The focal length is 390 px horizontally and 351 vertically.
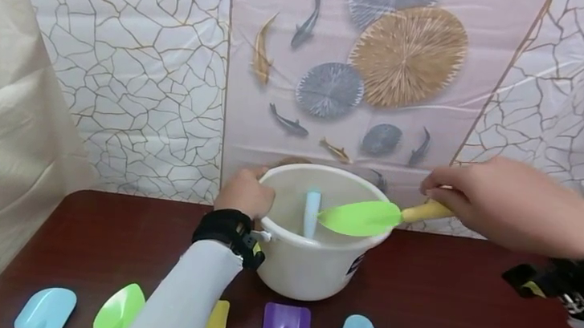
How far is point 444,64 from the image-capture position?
587 millimetres

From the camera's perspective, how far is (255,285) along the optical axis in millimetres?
614

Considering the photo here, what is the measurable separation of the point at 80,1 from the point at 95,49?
0.237 ft

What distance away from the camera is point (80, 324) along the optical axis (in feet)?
1.678

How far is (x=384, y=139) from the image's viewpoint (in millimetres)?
671

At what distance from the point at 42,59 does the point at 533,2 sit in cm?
67.9

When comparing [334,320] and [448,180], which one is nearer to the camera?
[448,180]

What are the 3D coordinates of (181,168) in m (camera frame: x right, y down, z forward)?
(-0.218, 0.010, 0.749)

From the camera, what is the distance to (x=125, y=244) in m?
0.675

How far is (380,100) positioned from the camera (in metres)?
0.622

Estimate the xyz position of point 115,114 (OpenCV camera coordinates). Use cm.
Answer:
(-30.3, -9.5, 64.3)

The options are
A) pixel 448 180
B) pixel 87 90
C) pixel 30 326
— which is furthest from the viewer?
pixel 87 90

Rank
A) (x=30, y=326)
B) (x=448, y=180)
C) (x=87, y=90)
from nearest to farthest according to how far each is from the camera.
(x=448, y=180) → (x=30, y=326) → (x=87, y=90)

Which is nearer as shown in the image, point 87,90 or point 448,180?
point 448,180

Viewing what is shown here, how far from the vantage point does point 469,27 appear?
1.824 feet

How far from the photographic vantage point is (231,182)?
1.831 feet

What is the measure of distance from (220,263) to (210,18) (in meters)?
0.387

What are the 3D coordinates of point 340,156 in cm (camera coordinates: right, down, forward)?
(8.2, -1.3, 69.6)

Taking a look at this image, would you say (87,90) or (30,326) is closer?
(30,326)

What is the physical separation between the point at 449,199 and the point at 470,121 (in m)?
0.307

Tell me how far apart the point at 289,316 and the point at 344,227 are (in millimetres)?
216

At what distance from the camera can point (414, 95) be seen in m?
0.619

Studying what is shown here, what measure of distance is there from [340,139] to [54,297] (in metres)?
0.528
